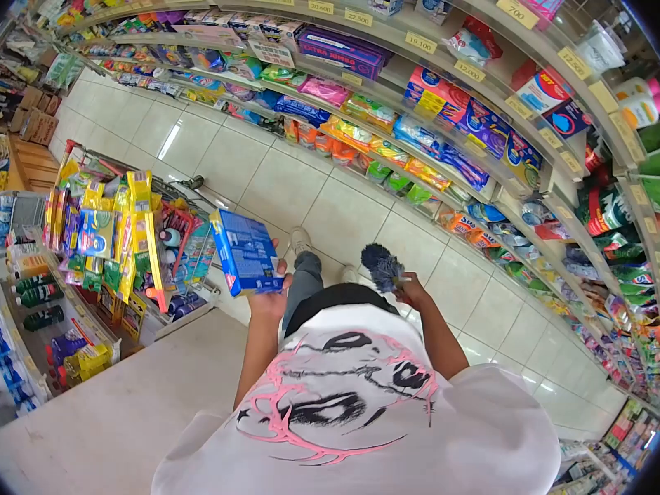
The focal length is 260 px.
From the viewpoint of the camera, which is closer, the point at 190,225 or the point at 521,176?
the point at 521,176

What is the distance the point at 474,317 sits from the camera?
4.553ft

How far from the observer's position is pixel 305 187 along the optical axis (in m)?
1.388

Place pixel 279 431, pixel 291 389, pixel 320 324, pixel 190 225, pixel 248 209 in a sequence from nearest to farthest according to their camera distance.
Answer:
pixel 279 431
pixel 291 389
pixel 320 324
pixel 190 225
pixel 248 209

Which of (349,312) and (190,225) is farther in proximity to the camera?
(190,225)

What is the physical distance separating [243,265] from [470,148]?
0.564 metres

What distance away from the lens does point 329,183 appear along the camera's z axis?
1.386m

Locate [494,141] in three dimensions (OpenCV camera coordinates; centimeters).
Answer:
(39.4, -25.2, 47.6)

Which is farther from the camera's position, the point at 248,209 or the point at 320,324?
the point at 248,209

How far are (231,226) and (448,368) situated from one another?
44.0 centimetres

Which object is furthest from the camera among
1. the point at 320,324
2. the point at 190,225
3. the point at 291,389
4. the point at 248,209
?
the point at 248,209

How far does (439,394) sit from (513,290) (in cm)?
151.0

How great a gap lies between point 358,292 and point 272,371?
0.786 feet

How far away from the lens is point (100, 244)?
510 mm

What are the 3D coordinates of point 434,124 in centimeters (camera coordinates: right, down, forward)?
(25.5, -29.3, 52.6)

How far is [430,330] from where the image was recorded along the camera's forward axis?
51.3 centimetres

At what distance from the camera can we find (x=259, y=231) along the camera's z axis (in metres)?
0.455

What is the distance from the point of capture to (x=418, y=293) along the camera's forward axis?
61.6cm

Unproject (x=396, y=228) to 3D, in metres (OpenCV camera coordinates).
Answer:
(0.363, -0.106, 1.361)

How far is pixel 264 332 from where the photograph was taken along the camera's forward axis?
426mm

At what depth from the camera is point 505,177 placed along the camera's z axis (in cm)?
53.8

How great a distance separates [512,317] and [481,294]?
31.9cm

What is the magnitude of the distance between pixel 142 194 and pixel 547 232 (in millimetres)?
1243
